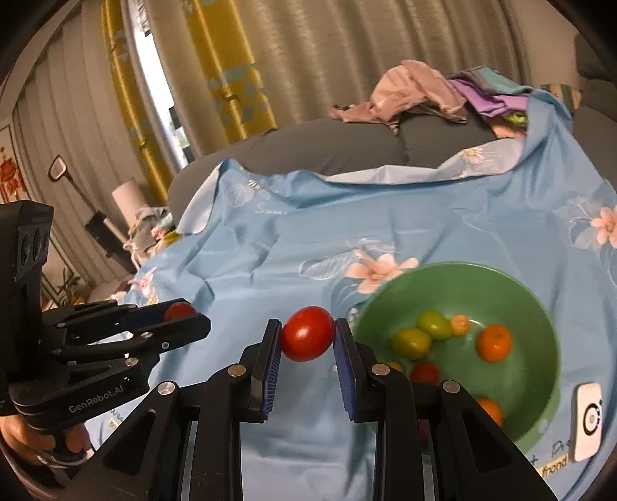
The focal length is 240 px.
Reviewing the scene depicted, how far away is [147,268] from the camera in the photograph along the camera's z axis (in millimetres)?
591

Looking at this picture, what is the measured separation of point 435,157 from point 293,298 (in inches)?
18.76

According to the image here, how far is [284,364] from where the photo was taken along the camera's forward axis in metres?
0.28

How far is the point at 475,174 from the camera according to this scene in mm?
425

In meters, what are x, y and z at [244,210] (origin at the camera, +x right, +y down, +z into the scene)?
(-0.173, -0.148, 0.625)

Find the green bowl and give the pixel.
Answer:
[501,281]

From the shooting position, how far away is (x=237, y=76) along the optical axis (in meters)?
0.77

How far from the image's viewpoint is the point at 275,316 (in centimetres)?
35.0

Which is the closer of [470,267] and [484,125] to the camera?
[470,267]

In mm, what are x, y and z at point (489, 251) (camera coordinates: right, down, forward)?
(307, -22, 315)

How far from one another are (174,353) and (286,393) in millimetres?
197

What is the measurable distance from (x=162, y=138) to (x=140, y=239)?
1.810 ft

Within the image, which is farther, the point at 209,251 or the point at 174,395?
the point at 209,251

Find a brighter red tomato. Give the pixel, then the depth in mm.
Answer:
(307, 338), 106 mm

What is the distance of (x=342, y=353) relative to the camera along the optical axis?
0.09 m

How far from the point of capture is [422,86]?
41.2 cm

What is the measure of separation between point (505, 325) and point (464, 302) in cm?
6.0

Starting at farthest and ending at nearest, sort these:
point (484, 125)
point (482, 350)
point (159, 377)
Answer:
point (484, 125) > point (159, 377) > point (482, 350)

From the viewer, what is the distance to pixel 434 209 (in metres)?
0.43
